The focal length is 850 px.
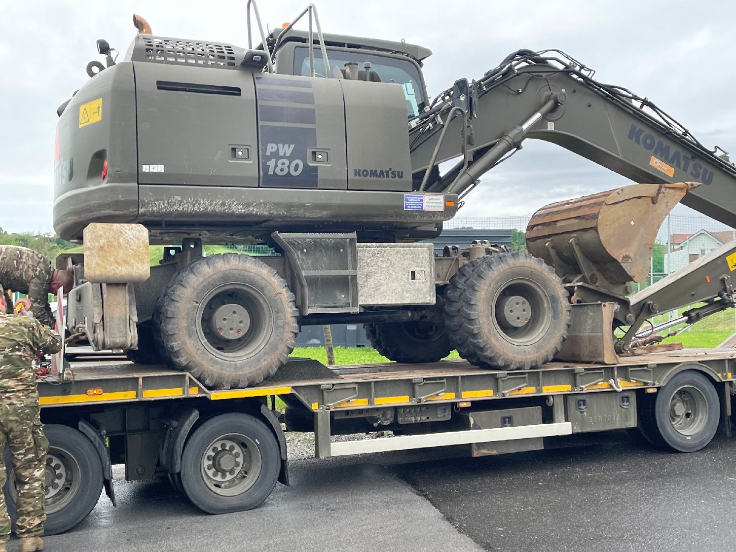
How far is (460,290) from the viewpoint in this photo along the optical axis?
832 cm

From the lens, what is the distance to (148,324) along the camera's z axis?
8.14 m

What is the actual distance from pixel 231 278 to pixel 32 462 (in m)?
2.12

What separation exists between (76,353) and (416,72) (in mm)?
4659

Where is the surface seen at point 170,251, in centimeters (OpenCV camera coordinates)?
(-193, -24, 827)

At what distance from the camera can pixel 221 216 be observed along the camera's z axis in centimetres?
737

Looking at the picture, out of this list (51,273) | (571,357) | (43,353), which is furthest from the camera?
(571,357)

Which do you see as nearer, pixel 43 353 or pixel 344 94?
pixel 43 353

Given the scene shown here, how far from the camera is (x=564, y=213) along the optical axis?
961 cm

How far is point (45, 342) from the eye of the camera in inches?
240

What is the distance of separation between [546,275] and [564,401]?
50.2 inches

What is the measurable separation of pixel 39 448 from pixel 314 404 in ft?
7.48

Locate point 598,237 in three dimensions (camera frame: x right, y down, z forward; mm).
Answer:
(2430, -407, 9000)

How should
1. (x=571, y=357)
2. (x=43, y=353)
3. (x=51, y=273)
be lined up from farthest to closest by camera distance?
(x=571, y=357) > (x=51, y=273) > (x=43, y=353)

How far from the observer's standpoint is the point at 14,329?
594 centimetres

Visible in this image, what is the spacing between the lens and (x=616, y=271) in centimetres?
934

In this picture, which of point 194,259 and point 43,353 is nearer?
point 43,353

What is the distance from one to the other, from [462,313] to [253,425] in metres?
2.36

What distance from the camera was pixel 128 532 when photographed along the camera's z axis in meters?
6.38

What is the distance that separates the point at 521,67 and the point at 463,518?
191 inches

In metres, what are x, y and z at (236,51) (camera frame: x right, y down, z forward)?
(-1.19, -2.03, 7.66)

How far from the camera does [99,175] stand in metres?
7.05
